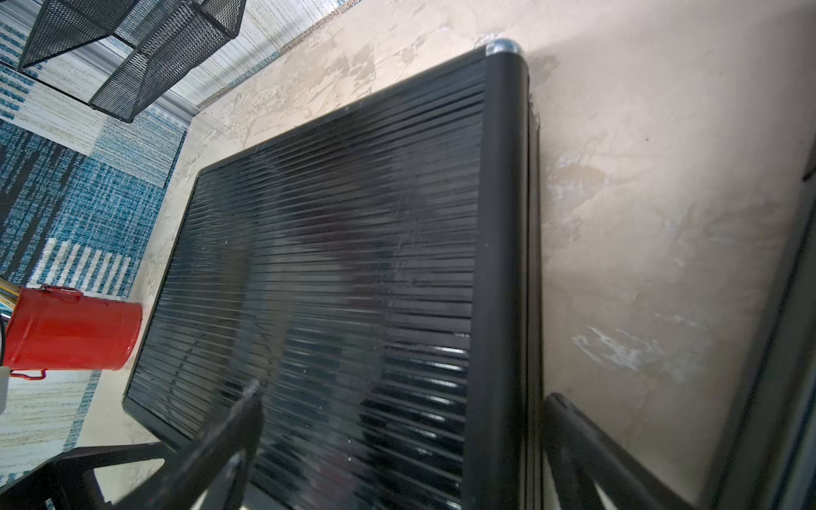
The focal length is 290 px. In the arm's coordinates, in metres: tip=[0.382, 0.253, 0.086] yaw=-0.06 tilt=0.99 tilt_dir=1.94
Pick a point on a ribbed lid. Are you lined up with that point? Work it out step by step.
Ribbed lid: pixel (353, 265)
Spot straight below the gripper: (422, 413)
Gap right in the image ≈ -0.040 m
Gap up in the image ≈ 0.062 m
Image right, in the arm's axes = (cos(yaw), sin(yaw)) = (cos(-0.06), sin(-0.06)) = (0.998, -0.060)
Image up, in the arm's axes = (-sin(yaw), cos(yaw)) = (0.060, 0.998)
Move = gap right × image right + gap up × image up = -0.040 × (0.998, -0.060) + 0.062 × (0.060, 0.998) = (-0.036, 0.064) m
Goal = tip + move = (0.382, 0.253) + (-0.036, 0.064) = (0.346, 0.317) m
Distance to move = √((-0.036)² + 0.064²) = 0.073 m
Lined up (within 0.02 m)? 0.073 ≥ 0.02, so no
